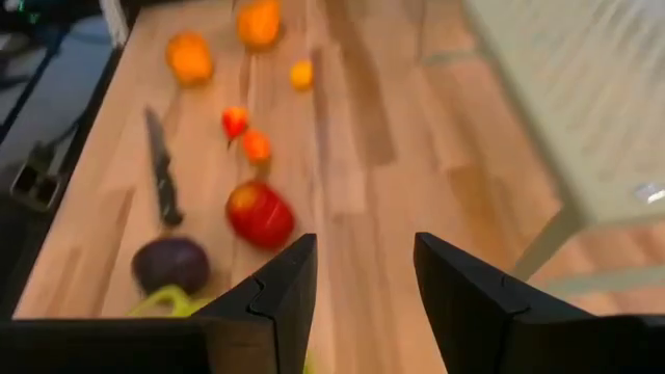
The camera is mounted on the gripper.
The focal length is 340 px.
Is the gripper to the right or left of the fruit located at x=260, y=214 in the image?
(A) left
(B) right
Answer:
(B) right
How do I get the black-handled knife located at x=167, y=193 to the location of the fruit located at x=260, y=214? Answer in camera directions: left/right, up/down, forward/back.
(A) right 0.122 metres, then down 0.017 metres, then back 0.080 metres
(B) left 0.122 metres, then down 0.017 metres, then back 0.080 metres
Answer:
(A) right 0.122 metres, then down 0.017 metres, then back 0.080 metres
